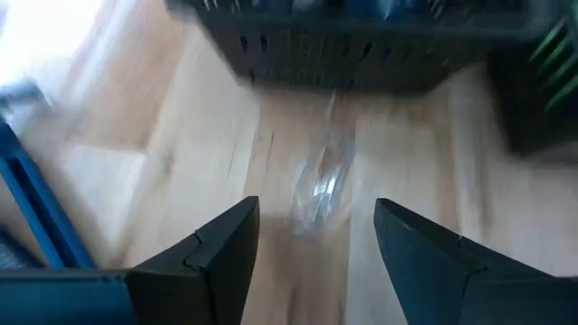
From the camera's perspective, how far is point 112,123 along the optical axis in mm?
129

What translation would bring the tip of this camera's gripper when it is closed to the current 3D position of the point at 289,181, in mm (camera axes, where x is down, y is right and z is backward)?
(-12, -11, -12)

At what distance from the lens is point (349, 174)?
0.404 ft

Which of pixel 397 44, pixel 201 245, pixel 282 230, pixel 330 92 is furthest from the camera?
pixel 330 92

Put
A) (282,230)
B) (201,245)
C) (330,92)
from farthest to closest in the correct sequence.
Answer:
1. (330,92)
2. (282,230)
3. (201,245)

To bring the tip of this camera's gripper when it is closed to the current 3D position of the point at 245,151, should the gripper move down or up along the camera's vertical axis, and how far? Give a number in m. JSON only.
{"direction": "up", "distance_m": 0.025}

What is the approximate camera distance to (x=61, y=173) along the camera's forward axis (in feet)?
0.39

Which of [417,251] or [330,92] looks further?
[330,92]

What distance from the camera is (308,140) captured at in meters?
0.13

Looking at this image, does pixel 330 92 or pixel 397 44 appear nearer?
pixel 397 44

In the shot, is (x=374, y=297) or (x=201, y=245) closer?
(x=201, y=245)

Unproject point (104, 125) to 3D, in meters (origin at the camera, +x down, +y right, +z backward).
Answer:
(-0.017, -0.082, -0.128)

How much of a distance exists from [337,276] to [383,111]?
75 mm

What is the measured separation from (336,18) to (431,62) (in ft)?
0.14

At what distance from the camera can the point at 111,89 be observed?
0.14 metres

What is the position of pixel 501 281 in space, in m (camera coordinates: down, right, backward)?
(0.020, 0.036, -0.050)

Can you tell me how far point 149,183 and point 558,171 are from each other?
0.573ft

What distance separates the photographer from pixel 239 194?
119mm

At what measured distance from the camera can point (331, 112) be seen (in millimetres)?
134

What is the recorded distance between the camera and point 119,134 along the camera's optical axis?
127mm

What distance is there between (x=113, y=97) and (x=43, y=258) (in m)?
0.07

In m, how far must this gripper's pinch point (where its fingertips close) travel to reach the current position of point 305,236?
0.01

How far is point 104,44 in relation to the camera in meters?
0.14

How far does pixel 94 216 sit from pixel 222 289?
0.08 m

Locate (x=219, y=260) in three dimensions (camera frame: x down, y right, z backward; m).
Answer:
(0.021, -0.016, -0.064)

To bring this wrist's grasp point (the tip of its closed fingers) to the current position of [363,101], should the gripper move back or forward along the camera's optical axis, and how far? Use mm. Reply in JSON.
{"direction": "forward", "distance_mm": 27}

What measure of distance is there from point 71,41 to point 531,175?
224mm
